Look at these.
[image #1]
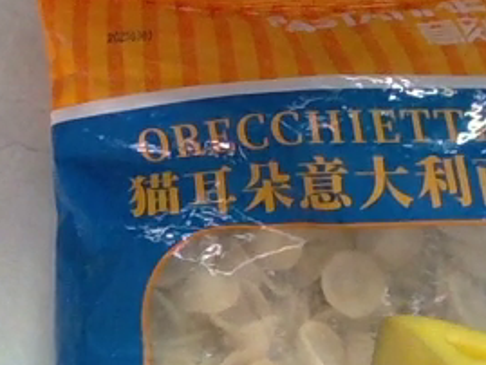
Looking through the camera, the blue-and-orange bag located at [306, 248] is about 231 millimeters away.
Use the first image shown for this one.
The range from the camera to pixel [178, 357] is 222 millimeters.
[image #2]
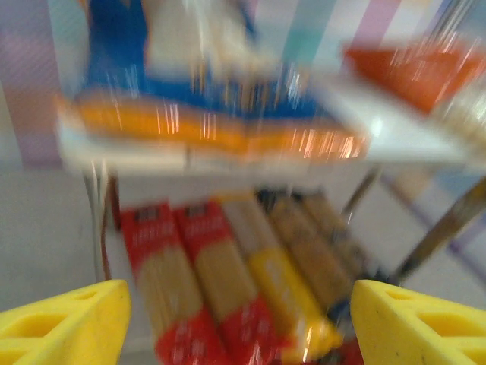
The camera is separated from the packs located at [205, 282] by 404 millimeters.
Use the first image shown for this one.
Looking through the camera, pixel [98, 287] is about 225 millimeters away.
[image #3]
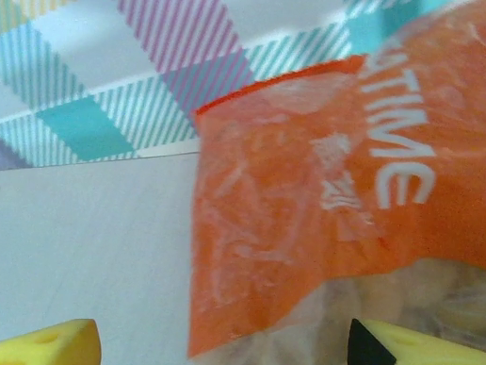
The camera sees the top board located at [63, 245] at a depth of 243 millimeters.
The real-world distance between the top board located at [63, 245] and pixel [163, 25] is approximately 199 millimeters.
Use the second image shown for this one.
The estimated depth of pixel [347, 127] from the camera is 203 millimeters.
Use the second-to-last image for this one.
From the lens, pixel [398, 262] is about 645 millimeters away.
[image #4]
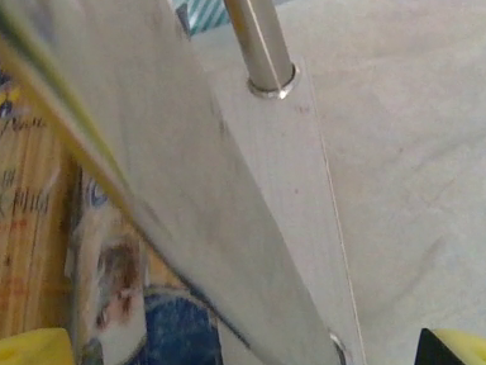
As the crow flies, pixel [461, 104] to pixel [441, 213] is 81 millimeters.
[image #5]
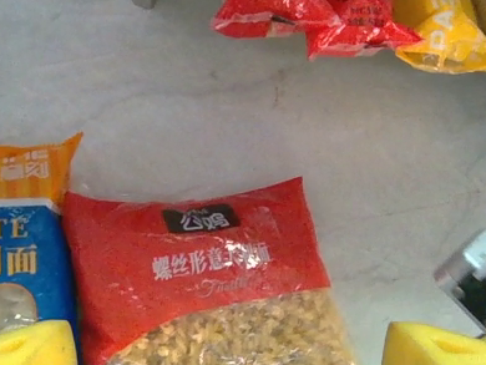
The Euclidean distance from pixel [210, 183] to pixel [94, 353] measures 151 millimeters.
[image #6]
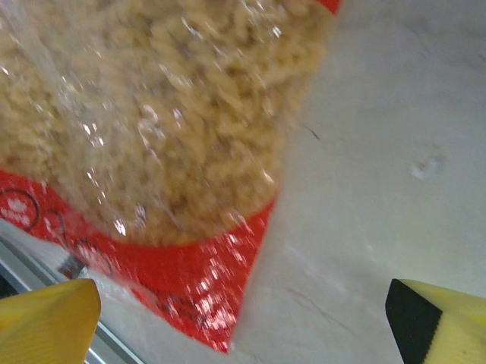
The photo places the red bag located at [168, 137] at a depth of 101 millimeters.
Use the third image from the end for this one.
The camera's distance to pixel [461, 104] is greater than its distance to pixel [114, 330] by 124 millimeters.
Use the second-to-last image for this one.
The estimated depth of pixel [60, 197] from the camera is 292 millimeters.
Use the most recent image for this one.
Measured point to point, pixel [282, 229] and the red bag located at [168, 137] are 60 millimeters apart.
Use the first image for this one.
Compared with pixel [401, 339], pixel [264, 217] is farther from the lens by 137 millimeters.
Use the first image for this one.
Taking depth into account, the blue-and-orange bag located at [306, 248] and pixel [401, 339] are 138 millimeters apart.
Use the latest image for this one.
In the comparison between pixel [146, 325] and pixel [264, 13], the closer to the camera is pixel [264, 13].
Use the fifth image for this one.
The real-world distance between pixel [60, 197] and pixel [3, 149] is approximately 50 millimeters.
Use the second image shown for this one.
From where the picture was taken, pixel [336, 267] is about 465 millimeters away.
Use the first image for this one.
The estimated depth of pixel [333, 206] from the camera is 226 millimeters.
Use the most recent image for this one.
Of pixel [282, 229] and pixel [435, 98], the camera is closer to pixel [435, 98].
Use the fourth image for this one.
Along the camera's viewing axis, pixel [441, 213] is 285 millimeters out.
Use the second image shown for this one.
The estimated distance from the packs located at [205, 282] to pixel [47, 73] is 454 millimeters.
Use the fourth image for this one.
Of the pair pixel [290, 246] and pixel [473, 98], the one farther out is pixel [473, 98].
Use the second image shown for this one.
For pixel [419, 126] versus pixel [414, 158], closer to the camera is pixel [414, 158].
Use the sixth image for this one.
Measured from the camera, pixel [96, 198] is 124 millimeters away.
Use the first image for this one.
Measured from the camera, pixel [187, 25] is 247 millimeters away.
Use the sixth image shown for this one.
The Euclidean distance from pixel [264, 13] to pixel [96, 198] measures 95 millimeters.
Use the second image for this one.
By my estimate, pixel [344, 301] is 420 millimeters from the camera.
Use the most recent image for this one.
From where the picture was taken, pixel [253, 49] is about 86 millimeters away.
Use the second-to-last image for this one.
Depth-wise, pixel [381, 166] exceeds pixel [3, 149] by 120 millimeters.
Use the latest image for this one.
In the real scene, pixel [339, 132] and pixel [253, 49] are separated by 46 millimeters, point to point.
